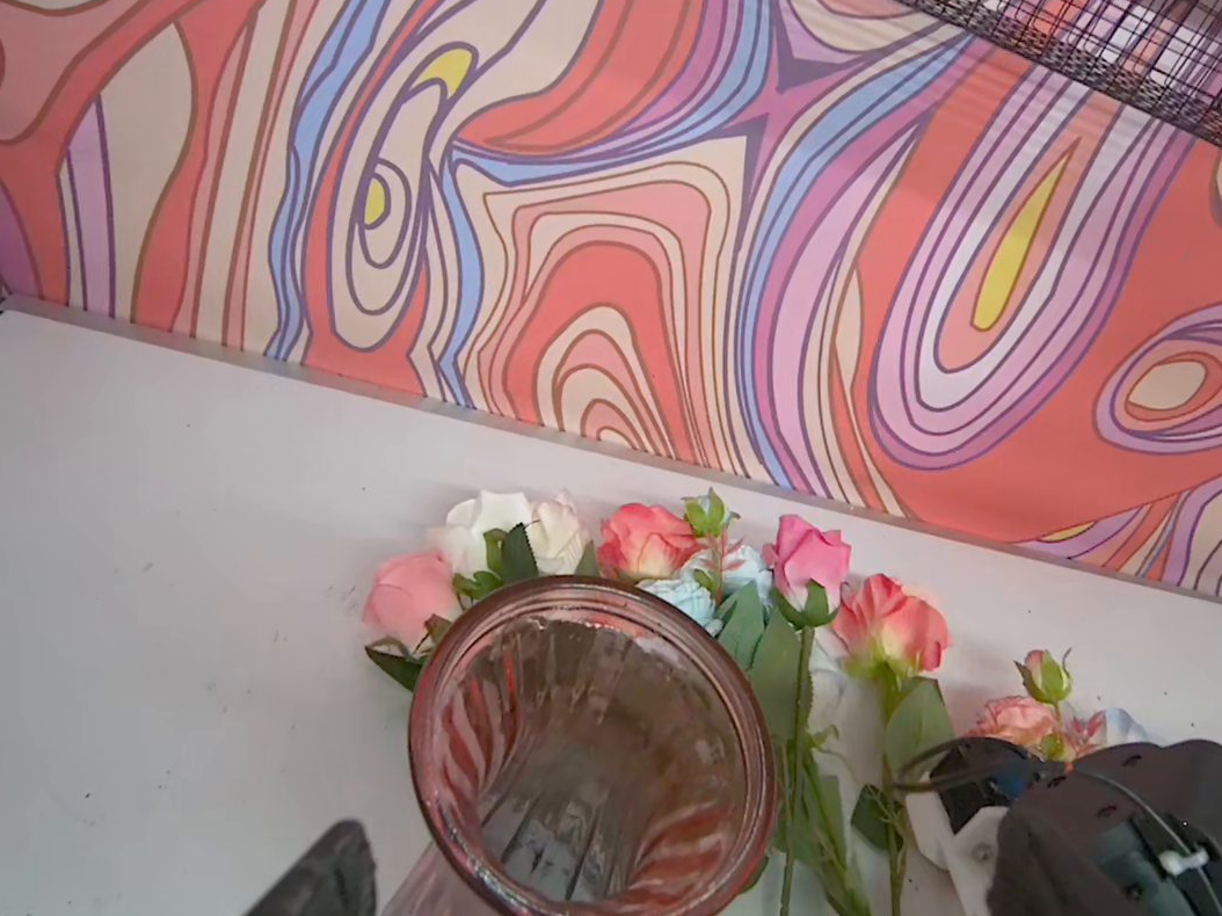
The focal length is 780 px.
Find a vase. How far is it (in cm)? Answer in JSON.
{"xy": [589, 744], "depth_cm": 25.1}
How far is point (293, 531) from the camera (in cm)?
48.6
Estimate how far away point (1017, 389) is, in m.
0.681
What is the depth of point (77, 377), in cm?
52.0
